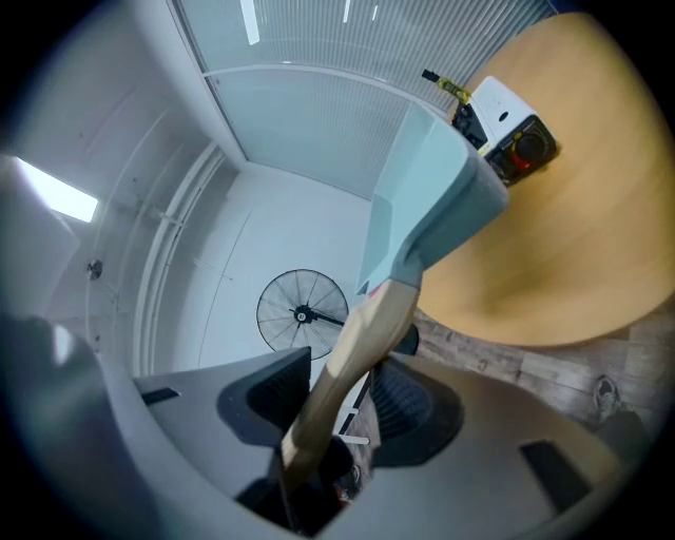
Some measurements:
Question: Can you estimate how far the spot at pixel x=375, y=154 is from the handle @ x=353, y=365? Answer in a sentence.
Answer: The distance separating the handle @ x=353, y=365 and the spot at pixel x=375, y=154 is roughly 1.30 m.

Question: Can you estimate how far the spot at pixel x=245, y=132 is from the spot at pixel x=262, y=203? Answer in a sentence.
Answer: The distance separating the spot at pixel x=262, y=203 and the spot at pixel x=245, y=132 is roughly 0.83 m.

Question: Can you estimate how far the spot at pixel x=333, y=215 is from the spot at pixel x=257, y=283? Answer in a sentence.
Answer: The distance separating the spot at pixel x=257, y=283 and the spot at pixel x=333, y=215 is roughly 1.14 m.

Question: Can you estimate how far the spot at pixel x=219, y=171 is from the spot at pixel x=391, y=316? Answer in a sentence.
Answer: The distance separating the spot at pixel x=391, y=316 and the spot at pixel x=219, y=171 is roughly 2.60 m.

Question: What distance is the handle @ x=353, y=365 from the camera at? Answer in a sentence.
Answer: The handle @ x=353, y=365 is at a depth of 0.08 m.

